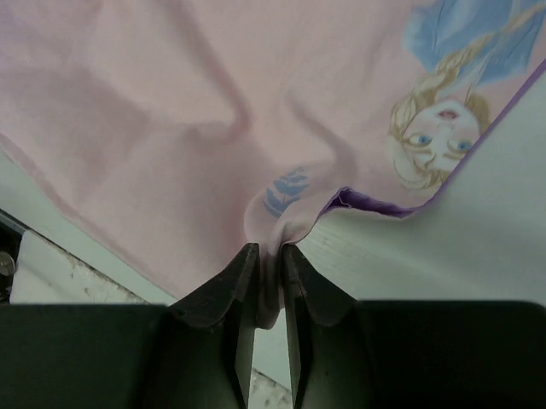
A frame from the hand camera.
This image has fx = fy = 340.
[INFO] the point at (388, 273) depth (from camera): 25 cm.
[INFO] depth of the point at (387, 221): 24 cm.
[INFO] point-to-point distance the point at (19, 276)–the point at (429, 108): 45 cm.
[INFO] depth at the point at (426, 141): 23 cm.
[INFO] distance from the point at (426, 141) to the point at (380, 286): 11 cm.
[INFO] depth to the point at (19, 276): 38 cm.
